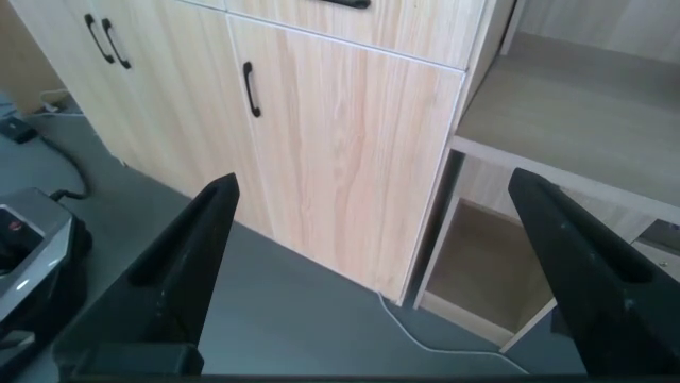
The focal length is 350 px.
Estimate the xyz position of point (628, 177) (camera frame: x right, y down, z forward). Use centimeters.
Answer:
(40.8, -3.9, 49.3)

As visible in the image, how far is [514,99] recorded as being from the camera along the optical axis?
1.991 ft

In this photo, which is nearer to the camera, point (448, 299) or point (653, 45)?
point (653, 45)

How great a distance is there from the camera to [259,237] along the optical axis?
118.1 cm

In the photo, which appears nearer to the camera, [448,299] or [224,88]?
[224,88]

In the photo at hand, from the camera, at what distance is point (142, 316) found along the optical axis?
0.074m

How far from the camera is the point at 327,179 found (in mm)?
762

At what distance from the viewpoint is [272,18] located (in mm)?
558

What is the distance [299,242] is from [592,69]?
31.22 inches

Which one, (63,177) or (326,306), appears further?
(63,177)

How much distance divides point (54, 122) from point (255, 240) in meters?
1.131

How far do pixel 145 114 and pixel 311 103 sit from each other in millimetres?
588

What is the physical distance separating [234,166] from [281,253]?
0.361m

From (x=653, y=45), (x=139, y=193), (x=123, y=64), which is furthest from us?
(x=139, y=193)

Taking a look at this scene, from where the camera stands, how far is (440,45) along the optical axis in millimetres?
465

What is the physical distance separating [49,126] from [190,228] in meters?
1.885

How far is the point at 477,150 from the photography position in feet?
1.783

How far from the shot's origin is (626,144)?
0.535 m

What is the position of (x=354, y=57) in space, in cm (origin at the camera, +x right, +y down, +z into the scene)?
(2.2, -22.4, 53.6)

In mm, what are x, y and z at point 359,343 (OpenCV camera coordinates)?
(55, 389, 981)

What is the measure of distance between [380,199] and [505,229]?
1.826 ft

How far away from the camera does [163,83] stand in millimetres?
819

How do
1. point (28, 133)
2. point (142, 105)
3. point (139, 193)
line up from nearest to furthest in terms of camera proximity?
point (142, 105), point (139, 193), point (28, 133)
